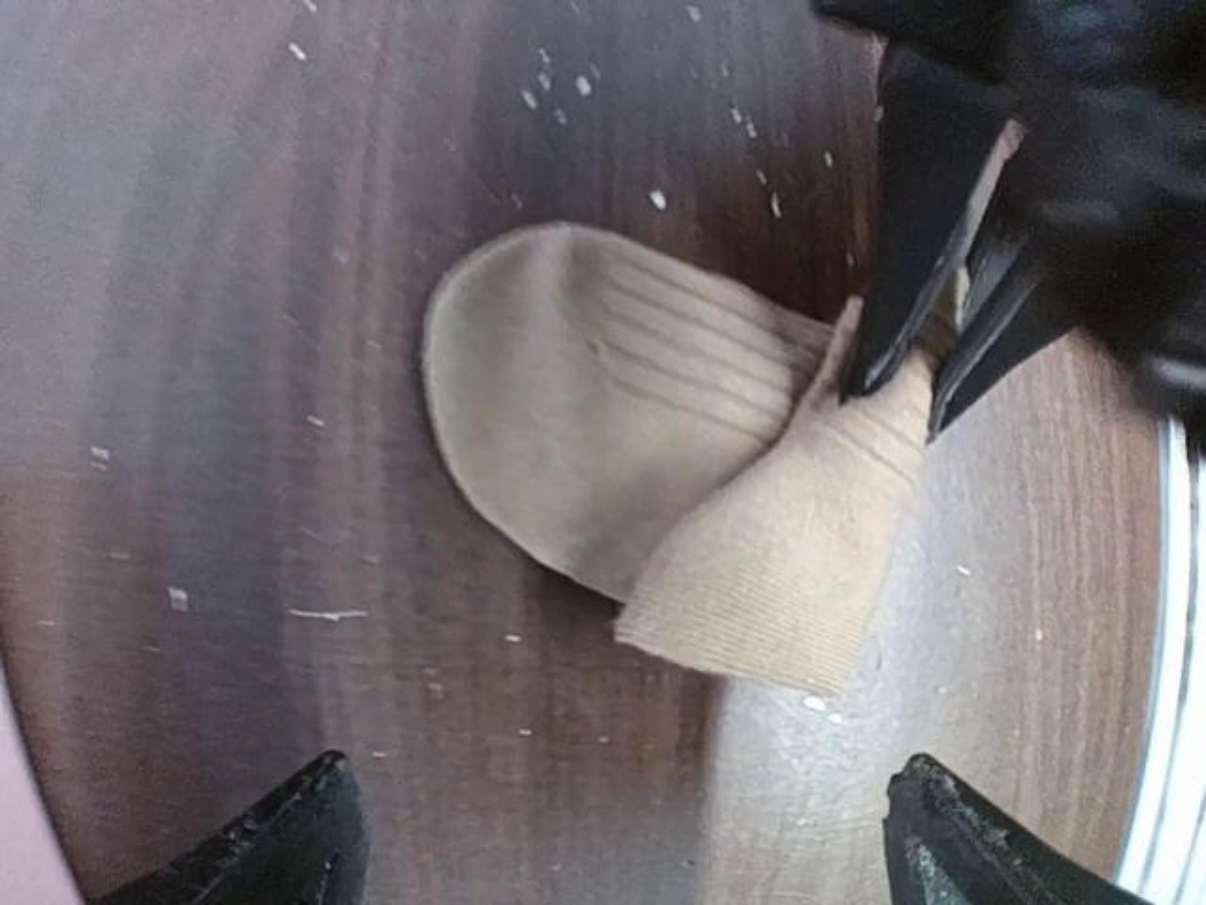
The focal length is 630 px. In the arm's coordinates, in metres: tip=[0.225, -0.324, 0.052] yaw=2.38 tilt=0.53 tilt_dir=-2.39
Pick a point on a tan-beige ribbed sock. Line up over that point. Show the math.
Tan-beige ribbed sock: at (609, 378)
Spot straight below the gripper: (620, 722)
Gap right in the picture ~ -0.003 m
Gap up in the picture ~ 0.079 m
Picture right, in the arm's axes = (cos(yaw), sin(yaw)) = (cos(2.38), sin(2.38)) = (-0.724, 0.690)
Picture up, in the arm's axes = (-sin(yaw), cos(yaw)) = (-0.690, -0.724)
Move = gap right * picture right + gap up * picture up = -0.003 * (-0.724, 0.690) + 0.079 * (-0.690, -0.724) = (-0.052, -0.059) m
Target = tip + move = (0.225, -0.324) + (-0.052, -0.059) = (0.173, -0.383) m
Distance to move = sqrt((-0.052)**2 + (-0.059)**2) = 0.079 m
Lined up before moving (within 0.02 m)? 0.079 >= 0.02, so no
